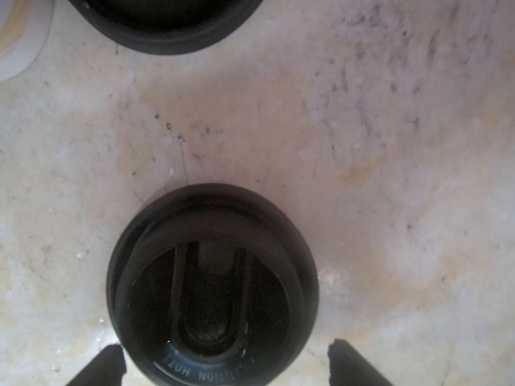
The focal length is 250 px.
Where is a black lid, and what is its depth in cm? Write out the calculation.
Pixel: (211, 292)
Edges: (142, 208), (280, 374)
Span in the image = sqrt((280 - 142)^2 + (374 - 208)^2) = 216 px
Physical span: about 8.4 cm
Distance = focal length * physical span / span in the image = 250 * 8.4 / 216 = 9.7 cm
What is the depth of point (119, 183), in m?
0.106
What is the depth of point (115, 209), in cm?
10.8
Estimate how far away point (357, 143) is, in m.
0.102
